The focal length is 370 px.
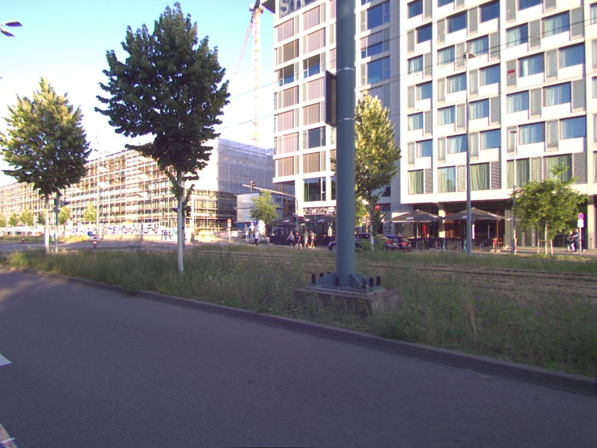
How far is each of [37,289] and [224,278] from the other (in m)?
4.89

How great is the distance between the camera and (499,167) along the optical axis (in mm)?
33824

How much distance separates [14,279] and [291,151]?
4203 cm

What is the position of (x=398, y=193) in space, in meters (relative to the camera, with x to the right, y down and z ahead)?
(10.76, -3.22, 41.34)

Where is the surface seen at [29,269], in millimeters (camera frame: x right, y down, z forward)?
(-9697, 1587, 12771)

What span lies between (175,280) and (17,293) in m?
3.96

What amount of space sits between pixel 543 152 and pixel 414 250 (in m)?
21.6

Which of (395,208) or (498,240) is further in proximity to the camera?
(395,208)

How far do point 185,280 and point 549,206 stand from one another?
25.1 metres

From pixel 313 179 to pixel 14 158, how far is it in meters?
36.4

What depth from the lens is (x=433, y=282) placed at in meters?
7.39

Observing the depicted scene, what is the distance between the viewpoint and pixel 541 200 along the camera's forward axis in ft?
80.9

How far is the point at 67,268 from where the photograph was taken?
36.2 feet

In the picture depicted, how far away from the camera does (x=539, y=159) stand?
32.1 meters

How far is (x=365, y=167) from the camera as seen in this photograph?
17.8m

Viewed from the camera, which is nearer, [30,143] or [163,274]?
[163,274]

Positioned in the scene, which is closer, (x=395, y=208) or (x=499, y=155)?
(x=499, y=155)

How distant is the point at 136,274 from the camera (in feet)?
30.0

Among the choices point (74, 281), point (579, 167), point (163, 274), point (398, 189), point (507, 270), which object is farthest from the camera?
point (398, 189)

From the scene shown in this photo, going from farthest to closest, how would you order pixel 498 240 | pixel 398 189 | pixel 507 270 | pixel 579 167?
pixel 398 189
pixel 498 240
pixel 579 167
pixel 507 270

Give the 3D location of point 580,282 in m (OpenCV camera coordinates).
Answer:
(6.89, 1.38, 9.64)

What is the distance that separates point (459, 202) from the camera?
37.7 m

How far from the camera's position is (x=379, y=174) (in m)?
18.2
